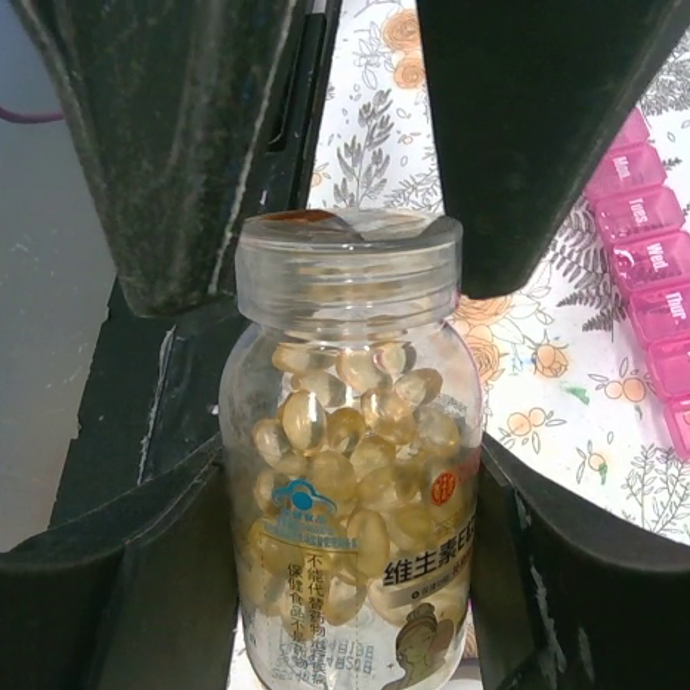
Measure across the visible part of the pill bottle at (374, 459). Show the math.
Real size ~ 4.6 cm
Edge pixels: (226, 459), (477, 459)
Size in the image = 477 - 226 = 251 px
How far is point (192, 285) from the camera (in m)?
0.062
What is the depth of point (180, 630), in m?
0.087
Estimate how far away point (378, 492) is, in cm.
9.5
